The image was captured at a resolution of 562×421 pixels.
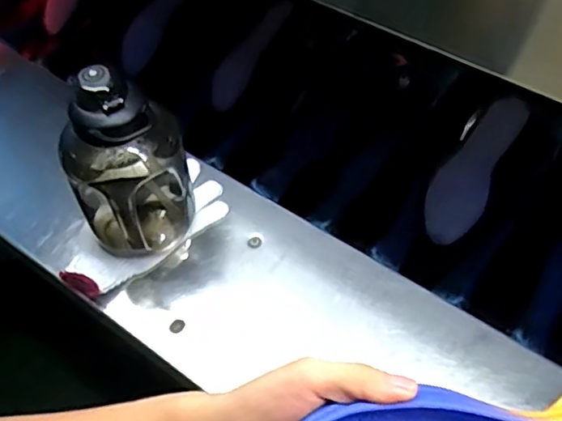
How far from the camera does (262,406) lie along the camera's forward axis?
27.7cm

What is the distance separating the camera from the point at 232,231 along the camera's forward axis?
0.707 meters

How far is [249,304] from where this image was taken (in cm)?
66.5

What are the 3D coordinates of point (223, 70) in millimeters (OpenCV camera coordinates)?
(-87, -211, 882)

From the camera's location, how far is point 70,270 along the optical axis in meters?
0.644

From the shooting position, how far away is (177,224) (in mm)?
687

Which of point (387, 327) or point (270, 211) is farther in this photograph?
point (270, 211)

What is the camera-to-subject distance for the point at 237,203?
722 mm

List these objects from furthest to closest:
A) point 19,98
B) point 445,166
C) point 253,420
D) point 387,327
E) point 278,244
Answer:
1. point 19,98
2. point 445,166
3. point 278,244
4. point 387,327
5. point 253,420

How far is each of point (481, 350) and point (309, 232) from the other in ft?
0.751

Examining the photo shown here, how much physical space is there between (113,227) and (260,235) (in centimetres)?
17.2

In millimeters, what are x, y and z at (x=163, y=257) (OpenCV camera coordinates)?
(-135, 54, 674)

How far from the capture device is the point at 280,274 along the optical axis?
0.674 metres

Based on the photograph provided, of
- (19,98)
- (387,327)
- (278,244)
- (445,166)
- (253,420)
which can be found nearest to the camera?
(253,420)

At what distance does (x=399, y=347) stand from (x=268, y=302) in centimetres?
15.1

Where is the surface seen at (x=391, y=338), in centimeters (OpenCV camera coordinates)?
(11.7, 13.6, 62.3)

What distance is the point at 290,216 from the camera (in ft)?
2.319

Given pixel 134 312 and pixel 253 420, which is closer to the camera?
pixel 253 420

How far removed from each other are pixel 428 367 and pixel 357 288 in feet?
0.372

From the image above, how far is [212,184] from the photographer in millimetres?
734

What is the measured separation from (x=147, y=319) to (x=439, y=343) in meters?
0.327

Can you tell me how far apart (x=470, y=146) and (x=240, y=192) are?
302 millimetres
